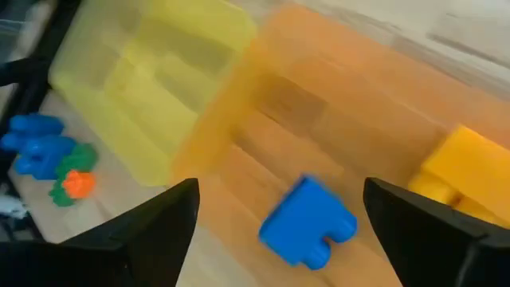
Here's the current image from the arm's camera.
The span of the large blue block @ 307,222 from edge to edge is 64 millimetres.
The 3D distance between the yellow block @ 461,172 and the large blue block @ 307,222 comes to 110 millimetres.
